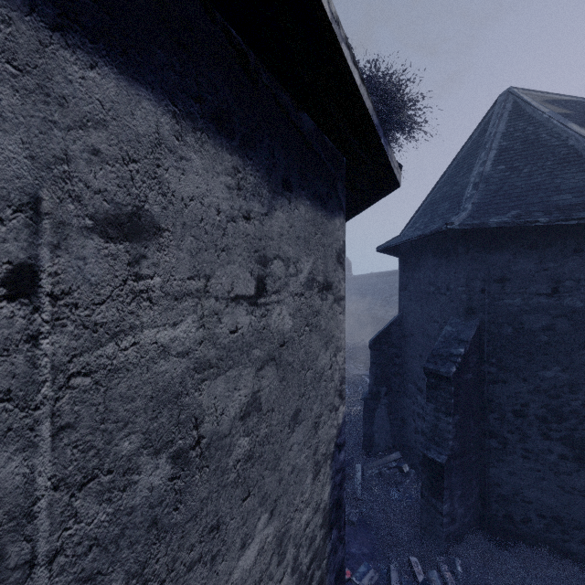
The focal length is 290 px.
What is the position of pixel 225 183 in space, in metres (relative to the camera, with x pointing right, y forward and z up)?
(-0.39, 1.70, 0.64)

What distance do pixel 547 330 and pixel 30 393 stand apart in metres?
8.12

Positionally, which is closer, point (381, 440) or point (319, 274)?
point (319, 274)

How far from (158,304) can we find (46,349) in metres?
0.44

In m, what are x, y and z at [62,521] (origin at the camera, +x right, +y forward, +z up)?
(-0.79, 1.01, -0.79)

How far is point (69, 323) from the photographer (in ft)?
3.37

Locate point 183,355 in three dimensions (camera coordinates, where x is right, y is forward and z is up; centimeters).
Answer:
(-54, 145, -31)

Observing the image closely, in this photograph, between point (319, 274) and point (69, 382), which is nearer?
point (69, 382)

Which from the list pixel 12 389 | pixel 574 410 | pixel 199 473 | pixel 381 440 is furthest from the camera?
pixel 381 440

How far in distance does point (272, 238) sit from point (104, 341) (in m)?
1.30

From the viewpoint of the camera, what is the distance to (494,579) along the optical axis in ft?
18.6

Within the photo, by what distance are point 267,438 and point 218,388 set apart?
0.69 metres

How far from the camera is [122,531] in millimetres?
1186

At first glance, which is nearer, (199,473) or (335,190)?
(199,473)

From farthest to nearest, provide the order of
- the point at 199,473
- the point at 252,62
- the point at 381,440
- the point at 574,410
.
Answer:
1. the point at 381,440
2. the point at 574,410
3. the point at 252,62
4. the point at 199,473

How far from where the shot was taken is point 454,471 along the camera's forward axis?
20.8ft

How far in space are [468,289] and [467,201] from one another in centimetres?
212

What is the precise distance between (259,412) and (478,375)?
6.66m

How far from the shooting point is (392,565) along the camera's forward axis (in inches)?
240

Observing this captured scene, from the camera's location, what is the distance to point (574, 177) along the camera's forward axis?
245 inches

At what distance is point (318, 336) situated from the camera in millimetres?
2807

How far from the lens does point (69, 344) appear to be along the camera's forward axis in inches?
40.5

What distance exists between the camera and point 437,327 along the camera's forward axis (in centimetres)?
788
